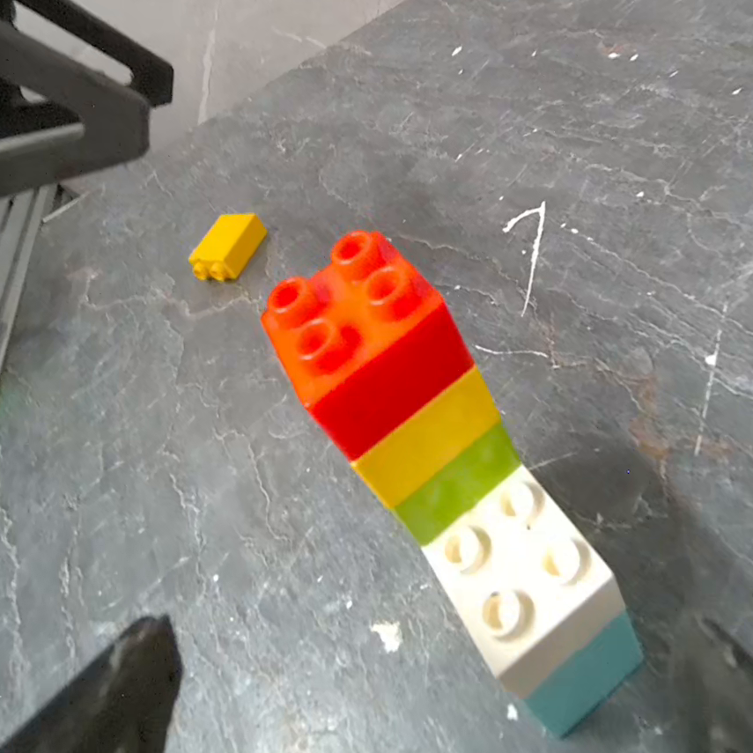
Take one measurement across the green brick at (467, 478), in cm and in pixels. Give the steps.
Physical size ≈ 3.0 cm
Edges: (409, 529), (510, 441)
Size in pixels = √((510 - 409)² + (529 - 441)²) = 134 px
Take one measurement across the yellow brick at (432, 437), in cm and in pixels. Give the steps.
Physical size ≈ 3.1 cm
Edges: (371, 487), (489, 393)
Size in pixels = √((489 - 371)² + (487 - 393)²) = 151 px
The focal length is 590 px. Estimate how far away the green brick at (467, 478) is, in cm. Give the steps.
Distance from the camera = focal length · physical size / size in pixels = 590 · 3.0 / 134 = 13.2 cm
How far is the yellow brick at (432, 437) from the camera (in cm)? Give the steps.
Distance from the camera = focal length · physical size / size in pixels = 590 · 3.1 / 151 = 12.1 cm
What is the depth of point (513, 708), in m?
0.166
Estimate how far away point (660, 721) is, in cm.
15.2
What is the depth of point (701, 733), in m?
0.086
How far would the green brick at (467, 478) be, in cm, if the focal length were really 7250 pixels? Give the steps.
Distance from the camera = focal length · physical size / size in pixels = 7250 · 3.0 / 134 = 162.3 cm
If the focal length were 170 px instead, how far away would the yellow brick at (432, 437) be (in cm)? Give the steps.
Distance from the camera = focal length · physical size / size in pixels = 170 · 3.1 / 151 = 3.5 cm
